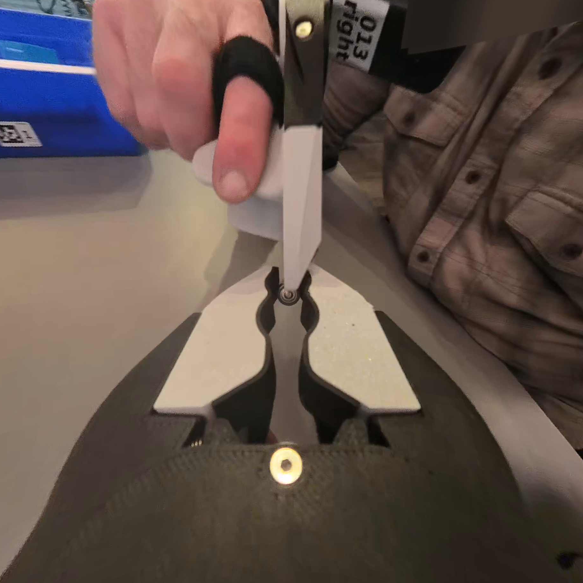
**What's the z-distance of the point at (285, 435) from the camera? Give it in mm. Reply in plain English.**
In this image, the depth of the point at (285, 435) is roughly 212mm.

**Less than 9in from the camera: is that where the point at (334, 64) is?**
no

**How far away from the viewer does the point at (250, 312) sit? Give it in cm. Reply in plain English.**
The distance from the camera to the point at (250, 312) is 9.3cm.

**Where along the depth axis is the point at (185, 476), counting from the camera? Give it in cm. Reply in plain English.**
The point at (185, 476) appears at a camera distance of 4.8cm.

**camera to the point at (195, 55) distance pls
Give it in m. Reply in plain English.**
The point at (195, 55) is at a depth of 0.100m.

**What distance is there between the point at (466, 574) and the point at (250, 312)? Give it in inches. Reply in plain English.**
The point at (466, 574) and the point at (250, 312) sit about 3.0in from each other.

